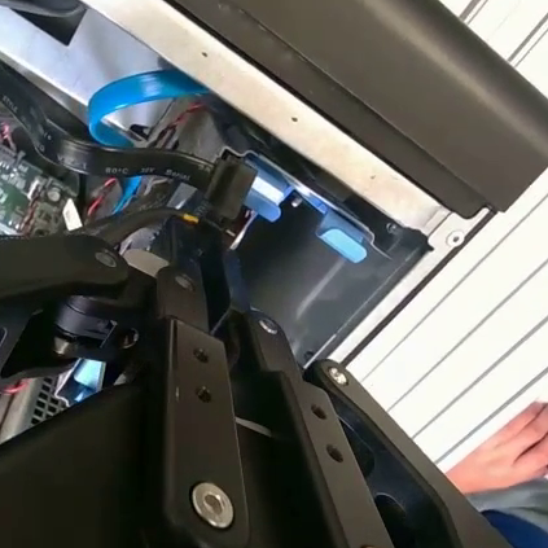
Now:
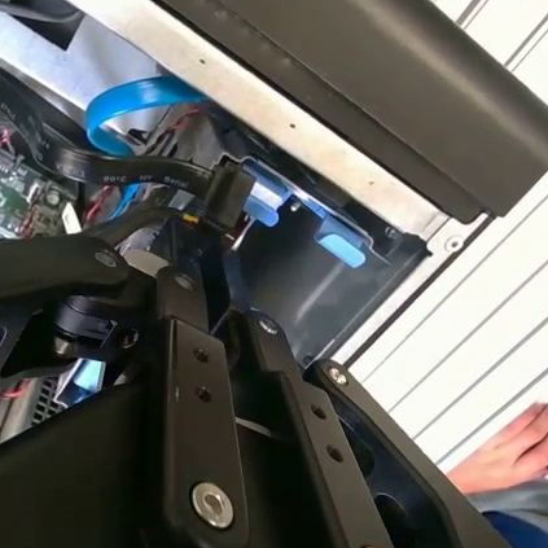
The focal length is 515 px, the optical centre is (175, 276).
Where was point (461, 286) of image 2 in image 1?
[462, 285]
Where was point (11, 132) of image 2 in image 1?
[12, 128]
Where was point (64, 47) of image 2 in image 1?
[65, 42]
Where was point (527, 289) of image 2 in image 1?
[528, 287]
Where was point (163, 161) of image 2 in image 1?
[166, 153]
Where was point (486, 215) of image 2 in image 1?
[487, 210]
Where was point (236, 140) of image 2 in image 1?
[237, 135]
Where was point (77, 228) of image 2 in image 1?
[77, 224]
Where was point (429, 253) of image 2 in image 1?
[430, 248]
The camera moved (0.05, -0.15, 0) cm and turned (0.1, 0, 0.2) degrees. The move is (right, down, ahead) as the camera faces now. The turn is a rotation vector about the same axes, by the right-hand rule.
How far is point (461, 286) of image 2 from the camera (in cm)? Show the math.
Same point in image 1: (462, 285)
Lens distortion: small
Without the rotation = (462, 285) rotated by (-0.1, 0, -0.2) degrees = (462, 285)
Disparity in x = 462 - 461 = 1 px, too small to triangulate
Depth by eye ≈ 34.9 cm
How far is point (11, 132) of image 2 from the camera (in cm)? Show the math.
Same point in image 1: (12, 128)
Lens distortion: small
Without the rotation = (12, 128) rotated by (-0.1, 0, -0.2) degrees = (12, 130)
Disparity in y = 130 - 132 = -2 px, too small to triangulate
Depth by eye ≈ 27.5 cm
